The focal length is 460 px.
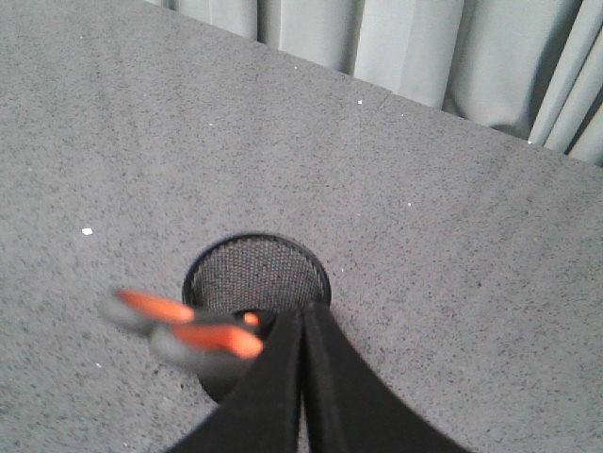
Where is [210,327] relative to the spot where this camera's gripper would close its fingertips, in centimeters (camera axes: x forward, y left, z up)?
(9.9, 4.5, -2.0)

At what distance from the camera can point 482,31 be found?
0.577 metres

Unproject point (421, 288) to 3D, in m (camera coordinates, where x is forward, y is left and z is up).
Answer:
(0.414, -0.104, -0.064)

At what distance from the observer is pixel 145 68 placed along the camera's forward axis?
0.599 m

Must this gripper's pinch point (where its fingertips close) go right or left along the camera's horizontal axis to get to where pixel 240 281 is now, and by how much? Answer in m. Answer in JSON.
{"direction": "left", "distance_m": 0.045}

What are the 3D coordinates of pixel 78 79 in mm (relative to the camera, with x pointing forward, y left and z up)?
(564, 274, 166)

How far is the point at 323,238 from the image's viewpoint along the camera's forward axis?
1.446 feet

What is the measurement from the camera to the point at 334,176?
504mm

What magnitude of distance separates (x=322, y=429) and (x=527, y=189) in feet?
1.720

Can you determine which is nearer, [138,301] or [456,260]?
[138,301]

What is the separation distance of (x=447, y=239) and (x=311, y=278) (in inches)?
8.34

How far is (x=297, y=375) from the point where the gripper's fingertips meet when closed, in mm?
36

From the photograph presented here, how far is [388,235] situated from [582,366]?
19.2 cm

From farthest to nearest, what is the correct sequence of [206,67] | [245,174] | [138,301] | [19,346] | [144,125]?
[206,67]
[144,125]
[245,174]
[19,346]
[138,301]

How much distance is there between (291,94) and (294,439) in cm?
56.8

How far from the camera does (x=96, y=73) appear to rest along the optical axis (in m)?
0.578

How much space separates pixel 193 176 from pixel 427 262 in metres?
0.248

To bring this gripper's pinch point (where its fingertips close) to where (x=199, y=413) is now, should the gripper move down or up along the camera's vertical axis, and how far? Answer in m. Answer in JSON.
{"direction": "down", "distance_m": 0.103}

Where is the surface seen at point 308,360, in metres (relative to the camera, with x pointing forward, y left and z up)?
(0.089, -0.001, -0.028)

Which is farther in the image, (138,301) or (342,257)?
(342,257)

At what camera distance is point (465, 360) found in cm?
37.0

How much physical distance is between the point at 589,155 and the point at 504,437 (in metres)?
0.409

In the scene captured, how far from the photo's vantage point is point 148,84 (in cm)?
57.6

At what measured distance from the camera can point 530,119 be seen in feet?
2.022

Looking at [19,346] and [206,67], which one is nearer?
[19,346]

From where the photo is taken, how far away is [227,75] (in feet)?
2.001

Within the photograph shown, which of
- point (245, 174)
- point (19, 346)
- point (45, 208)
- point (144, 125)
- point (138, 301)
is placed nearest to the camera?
point (138, 301)
